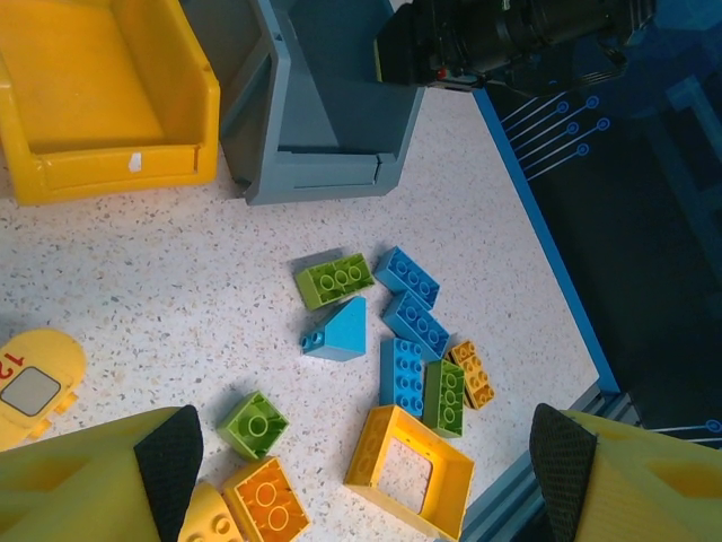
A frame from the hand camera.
Is it true or false that the green brick at pixel (253,424) lies on the side of the grey label at pixel (34,378) opposite the left? Return JSON.
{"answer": "true"}

Someone told to hand over the right one of the grey label at pixel (34,378) and the green brick at pixel (253,424), as seen in this photo, gives the grey label at pixel (34,378). Was that wrong? Return JSON.
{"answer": "yes"}

